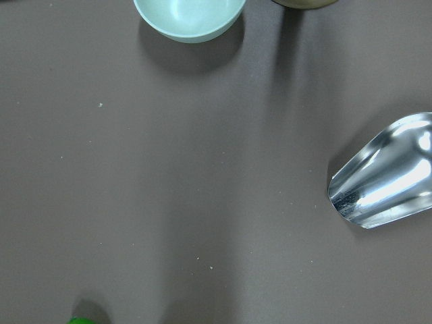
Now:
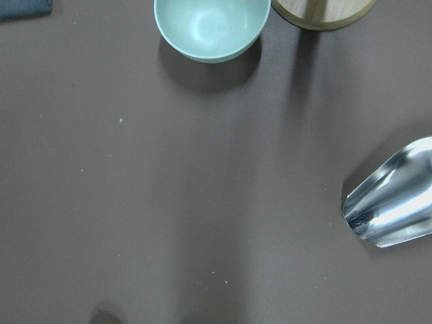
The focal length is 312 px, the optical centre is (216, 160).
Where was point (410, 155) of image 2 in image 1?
[395, 134]
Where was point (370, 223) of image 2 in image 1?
[356, 204]
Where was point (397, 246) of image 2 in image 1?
[383, 226]
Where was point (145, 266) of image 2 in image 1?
[129, 254]
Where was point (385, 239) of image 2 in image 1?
[371, 220]
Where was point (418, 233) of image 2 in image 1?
[404, 213]
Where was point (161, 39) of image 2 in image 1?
[140, 19]
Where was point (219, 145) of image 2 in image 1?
[202, 128]
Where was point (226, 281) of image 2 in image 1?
[211, 267]
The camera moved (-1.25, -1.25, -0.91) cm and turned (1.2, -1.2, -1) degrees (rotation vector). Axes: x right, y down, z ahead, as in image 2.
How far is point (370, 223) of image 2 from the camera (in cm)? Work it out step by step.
Same point in image 1: (356, 204)
Lens distortion: small
Corrected for the turn = (356, 204) rotated by (-1.2, 1.2, 1) degrees = (364, 214)
Shift in y = 214 − 223 = -9 px, too small to triangulate
Depth by eye ≈ 36.0 cm
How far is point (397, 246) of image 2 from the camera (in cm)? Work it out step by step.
Same point in image 1: (383, 226)
Lens distortion: small
Corrected for the turn = (383, 226) rotated by (-1.2, 1.2, 1) degrees = (391, 237)
Shift in y = 237 − 246 = -9 px, too small to triangulate
Depth by eye ≈ 36.3 cm
